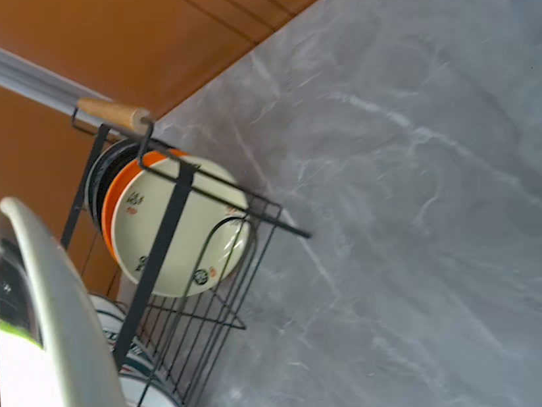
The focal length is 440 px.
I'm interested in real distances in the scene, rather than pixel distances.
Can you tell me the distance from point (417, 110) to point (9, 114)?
68.3 cm

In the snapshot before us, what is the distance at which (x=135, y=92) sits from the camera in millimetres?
811

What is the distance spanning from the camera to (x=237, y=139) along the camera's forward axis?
0.604 meters

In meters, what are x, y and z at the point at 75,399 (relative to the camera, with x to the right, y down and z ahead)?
(-0.031, 0.030, 0.065)

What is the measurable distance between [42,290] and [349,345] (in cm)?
32.6

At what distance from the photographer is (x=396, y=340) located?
1.152 ft

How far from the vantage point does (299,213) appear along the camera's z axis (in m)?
0.470

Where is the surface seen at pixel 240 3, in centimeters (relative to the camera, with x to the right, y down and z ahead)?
(-4.8, -24.4, 61.0)

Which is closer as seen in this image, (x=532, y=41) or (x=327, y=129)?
(x=532, y=41)

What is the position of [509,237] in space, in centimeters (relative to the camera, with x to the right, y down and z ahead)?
(13.9, 2.2, 32.3)

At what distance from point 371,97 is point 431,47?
2.25 inches

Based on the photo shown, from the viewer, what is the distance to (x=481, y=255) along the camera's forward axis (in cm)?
33.1

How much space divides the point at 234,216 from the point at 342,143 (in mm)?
130

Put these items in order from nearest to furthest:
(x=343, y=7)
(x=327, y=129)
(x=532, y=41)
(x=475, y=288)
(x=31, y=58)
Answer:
(x=475, y=288), (x=532, y=41), (x=327, y=129), (x=343, y=7), (x=31, y=58)

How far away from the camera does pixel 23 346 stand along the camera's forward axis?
140 mm

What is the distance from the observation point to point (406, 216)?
381 millimetres

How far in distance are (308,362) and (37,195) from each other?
0.601 meters

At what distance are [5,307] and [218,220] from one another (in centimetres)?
36.1

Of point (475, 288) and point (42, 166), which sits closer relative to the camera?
point (475, 288)

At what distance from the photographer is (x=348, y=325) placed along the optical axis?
385 mm

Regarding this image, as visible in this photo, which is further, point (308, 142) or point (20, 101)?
point (20, 101)

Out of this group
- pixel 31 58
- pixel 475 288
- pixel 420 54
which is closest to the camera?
pixel 475 288

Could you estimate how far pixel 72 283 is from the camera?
8.7cm
